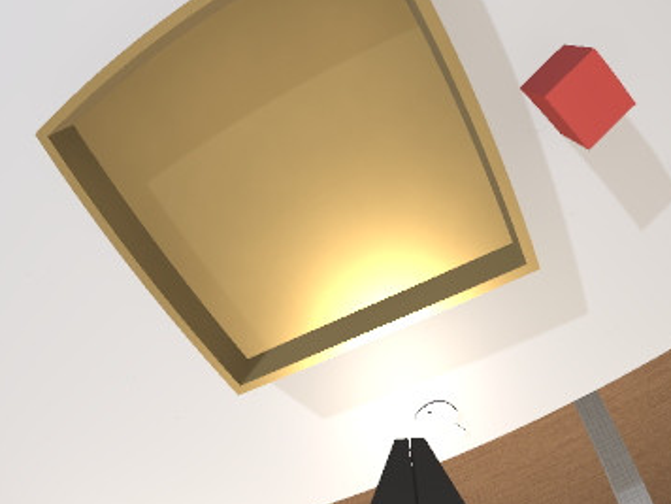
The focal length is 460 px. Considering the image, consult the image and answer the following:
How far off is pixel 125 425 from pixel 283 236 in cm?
21.8

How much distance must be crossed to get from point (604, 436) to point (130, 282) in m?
1.361

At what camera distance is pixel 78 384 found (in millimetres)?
304

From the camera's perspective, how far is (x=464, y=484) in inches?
68.85

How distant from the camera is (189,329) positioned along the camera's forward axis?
24.1cm

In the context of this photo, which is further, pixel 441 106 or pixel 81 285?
pixel 81 285

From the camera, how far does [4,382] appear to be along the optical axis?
31.1 centimetres

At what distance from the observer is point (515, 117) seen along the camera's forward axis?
0.689 feet

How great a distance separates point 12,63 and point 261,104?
153mm

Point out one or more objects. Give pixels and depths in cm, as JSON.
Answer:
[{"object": "key", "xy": [440, 418], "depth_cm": 29.9}, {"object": "cube", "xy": [579, 95], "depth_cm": 17.1}, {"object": "tray", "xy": [296, 157], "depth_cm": 22.3}]

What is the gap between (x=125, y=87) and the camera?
0.680 feet

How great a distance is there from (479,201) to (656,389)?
6.058ft

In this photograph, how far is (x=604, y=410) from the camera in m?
1.184

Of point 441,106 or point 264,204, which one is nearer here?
point 441,106

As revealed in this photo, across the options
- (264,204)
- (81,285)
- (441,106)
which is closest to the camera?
(441,106)

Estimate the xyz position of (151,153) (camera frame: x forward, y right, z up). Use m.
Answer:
(0.223, -0.096, 0.053)

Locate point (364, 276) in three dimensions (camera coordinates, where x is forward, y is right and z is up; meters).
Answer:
(0.251, 0.016, -0.013)

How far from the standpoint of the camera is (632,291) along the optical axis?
24.9 cm
